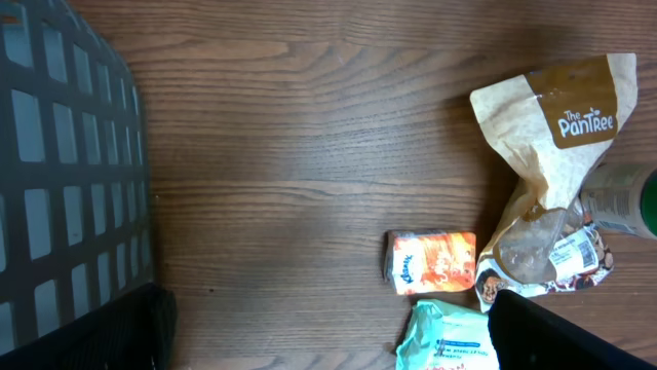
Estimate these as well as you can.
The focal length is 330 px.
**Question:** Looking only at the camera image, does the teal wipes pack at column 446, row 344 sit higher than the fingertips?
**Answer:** no

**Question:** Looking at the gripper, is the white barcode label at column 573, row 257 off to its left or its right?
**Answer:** right

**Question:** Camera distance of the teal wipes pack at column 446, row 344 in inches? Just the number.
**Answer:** 11.6

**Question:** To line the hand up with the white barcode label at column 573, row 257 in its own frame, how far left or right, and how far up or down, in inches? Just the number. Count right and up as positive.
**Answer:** 8.8, -4.7

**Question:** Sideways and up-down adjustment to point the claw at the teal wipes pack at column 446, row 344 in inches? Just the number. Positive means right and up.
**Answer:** 4.1, -7.2

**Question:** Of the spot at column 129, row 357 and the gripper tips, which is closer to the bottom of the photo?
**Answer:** the spot at column 129, row 357

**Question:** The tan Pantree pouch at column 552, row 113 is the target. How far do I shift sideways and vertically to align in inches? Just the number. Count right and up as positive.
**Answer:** 6.6, 0.5

